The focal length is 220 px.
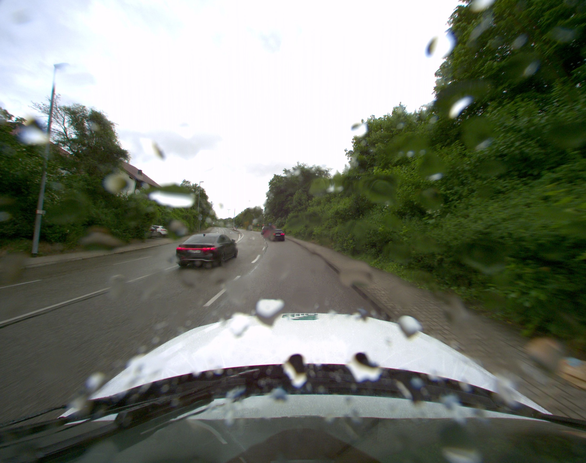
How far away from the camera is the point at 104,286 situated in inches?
241

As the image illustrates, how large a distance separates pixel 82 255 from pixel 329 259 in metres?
14.3

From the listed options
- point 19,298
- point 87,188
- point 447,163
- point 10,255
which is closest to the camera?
point 19,298

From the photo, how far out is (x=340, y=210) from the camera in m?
13.6

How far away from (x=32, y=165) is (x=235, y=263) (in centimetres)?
1157

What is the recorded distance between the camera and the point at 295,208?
49.7 m

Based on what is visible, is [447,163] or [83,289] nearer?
[83,289]

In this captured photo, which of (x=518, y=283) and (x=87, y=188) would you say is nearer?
(x=518, y=283)

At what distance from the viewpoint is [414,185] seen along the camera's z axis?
26.1 feet

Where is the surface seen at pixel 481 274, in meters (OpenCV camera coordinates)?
(3.40, 0.80, 4.05)

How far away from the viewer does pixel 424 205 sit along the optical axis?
24.4ft

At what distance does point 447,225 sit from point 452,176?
2.71m

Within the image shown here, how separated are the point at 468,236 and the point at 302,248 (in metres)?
14.0

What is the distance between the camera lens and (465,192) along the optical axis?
21.3ft

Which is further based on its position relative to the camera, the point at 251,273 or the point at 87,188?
the point at 87,188

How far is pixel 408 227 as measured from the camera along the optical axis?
6.98 meters

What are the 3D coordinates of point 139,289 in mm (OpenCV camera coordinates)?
(-4223, 1565, 5858)

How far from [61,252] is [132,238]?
23.8 feet

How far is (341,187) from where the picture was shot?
89.4 feet

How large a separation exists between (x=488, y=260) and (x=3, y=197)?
1837cm

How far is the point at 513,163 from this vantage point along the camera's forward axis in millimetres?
5372

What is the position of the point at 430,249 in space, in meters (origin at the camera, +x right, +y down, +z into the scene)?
(3.44, 0.50, 5.63)

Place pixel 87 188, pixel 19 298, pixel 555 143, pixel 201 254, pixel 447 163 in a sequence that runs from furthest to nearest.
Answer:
pixel 87 188 > pixel 201 254 > pixel 447 163 > pixel 19 298 > pixel 555 143
